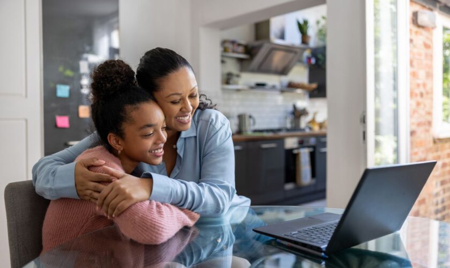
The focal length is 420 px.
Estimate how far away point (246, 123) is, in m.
5.648
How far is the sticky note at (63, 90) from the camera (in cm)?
342.4
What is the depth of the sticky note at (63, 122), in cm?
342.6
